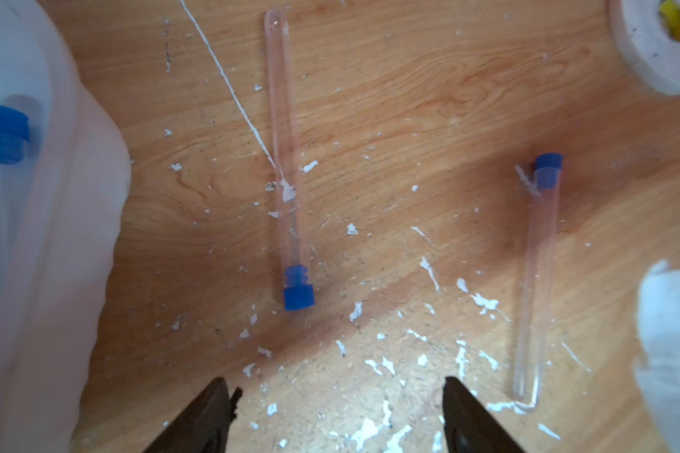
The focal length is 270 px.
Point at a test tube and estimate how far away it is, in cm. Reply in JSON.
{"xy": [538, 282], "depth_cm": 19.1}
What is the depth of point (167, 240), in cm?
14.0
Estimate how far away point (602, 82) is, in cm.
23.2
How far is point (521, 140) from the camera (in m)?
0.203
